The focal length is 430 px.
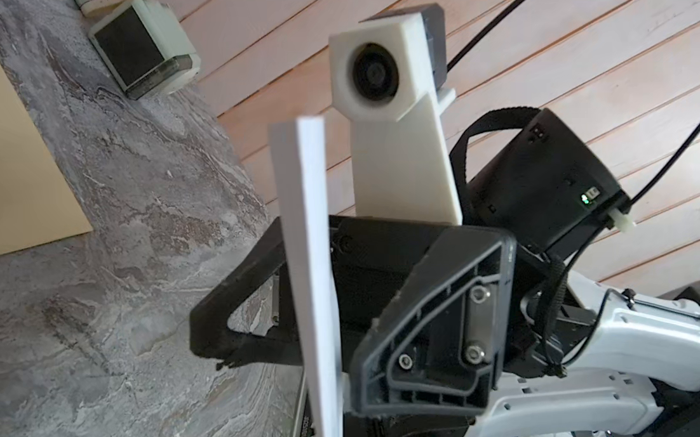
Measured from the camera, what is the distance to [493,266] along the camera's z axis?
0.517ft

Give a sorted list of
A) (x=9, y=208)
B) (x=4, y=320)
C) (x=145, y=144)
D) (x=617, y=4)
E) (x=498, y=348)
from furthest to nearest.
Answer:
1. (x=617, y=4)
2. (x=145, y=144)
3. (x=9, y=208)
4. (x=4, y=320)
5. (x=498, y=348)

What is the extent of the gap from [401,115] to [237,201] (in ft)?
1.199

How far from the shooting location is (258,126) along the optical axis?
61.7 cm

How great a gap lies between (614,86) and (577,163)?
1.524 feet

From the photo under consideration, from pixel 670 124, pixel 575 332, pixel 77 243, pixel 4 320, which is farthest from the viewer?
pixel 670 124

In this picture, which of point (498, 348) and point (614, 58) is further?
point (614, 58)

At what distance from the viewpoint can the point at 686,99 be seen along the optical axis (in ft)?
1.974

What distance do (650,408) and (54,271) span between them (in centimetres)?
48.7

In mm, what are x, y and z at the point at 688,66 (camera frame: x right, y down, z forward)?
(434, -179, 588)

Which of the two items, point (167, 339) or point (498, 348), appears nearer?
point (498, 348)

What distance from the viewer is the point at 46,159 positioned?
0.833 feet

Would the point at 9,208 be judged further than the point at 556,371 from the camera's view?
No

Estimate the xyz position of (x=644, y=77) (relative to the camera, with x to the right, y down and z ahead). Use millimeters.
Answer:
(382, -168, 593)

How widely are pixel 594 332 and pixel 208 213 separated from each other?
34.6cm

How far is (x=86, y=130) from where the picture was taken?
11.90 inches

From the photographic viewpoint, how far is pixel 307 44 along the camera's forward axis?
1.947 feet

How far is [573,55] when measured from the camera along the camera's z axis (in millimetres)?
592

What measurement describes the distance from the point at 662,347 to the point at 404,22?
1.123 feet

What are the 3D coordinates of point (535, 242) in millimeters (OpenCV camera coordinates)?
(99, 14, 234)

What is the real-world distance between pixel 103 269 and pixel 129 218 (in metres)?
0.055

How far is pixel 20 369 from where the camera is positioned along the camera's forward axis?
182 mm

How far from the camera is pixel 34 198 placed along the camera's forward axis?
23.2cm
